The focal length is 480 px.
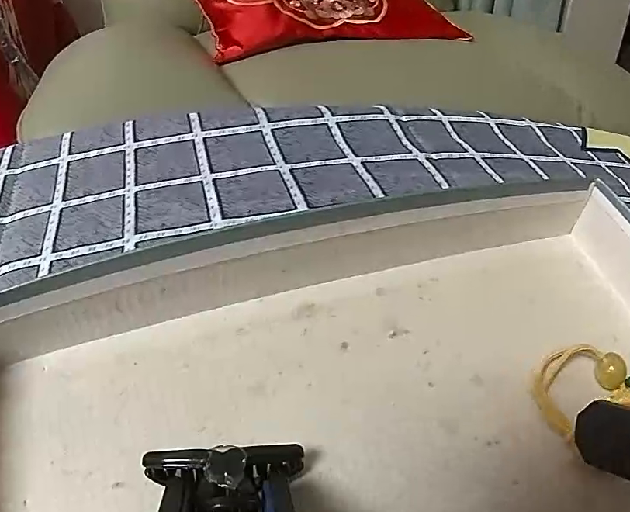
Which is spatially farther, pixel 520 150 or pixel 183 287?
pixel 520 150

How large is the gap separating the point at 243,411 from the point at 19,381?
0.266 feet

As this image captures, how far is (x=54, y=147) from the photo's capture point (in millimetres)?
256

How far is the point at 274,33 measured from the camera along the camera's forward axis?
2.124 feet

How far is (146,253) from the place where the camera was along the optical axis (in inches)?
5.83

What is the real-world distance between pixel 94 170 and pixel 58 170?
0.02 metres

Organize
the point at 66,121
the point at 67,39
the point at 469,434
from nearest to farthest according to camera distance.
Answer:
the point at 469,434, the point at 66,121, the point at 67,39

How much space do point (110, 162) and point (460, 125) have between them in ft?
0.72

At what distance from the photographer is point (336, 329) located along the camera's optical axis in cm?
16.6

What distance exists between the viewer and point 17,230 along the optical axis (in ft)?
0.67

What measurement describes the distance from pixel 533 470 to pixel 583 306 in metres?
0.09

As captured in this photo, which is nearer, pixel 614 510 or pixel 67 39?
pixel 614 510

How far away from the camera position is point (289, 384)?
148 mm

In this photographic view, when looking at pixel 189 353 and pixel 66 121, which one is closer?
pixel 189 353

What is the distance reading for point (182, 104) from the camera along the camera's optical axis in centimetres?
45.9

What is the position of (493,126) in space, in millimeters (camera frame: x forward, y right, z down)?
(311, 125, -94)

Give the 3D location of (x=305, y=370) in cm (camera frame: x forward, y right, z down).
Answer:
(15.2, -0.3, 3.7)

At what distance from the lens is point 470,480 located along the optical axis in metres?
0.13

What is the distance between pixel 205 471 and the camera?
0.11 meters

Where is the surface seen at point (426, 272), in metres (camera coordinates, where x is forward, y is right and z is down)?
(0.191, 0.045, 0.005)

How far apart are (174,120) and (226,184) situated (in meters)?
0.08

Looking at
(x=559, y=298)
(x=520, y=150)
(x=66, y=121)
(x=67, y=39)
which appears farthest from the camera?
(x=67, y=39)

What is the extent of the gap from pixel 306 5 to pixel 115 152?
533 mm
